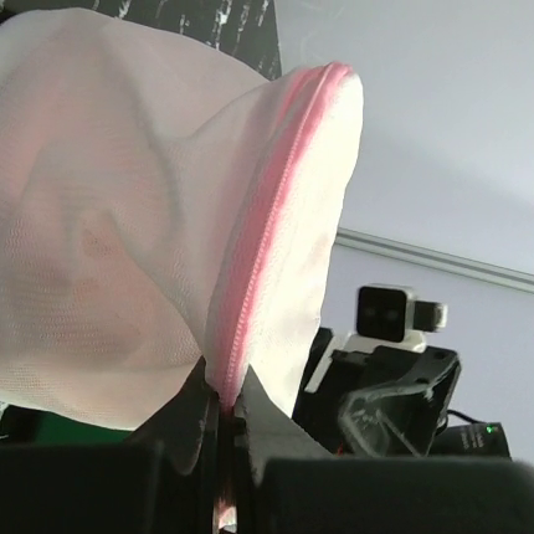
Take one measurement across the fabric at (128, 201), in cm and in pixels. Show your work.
Real size ≈ 13.4 cm
Endpoints: (82, 420), (165, 32)
Size in pixels = √((165 − 82)² + (420 − 32)²) = 397 px
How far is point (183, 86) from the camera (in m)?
0.15
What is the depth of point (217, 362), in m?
0.11
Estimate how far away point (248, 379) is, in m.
0.12
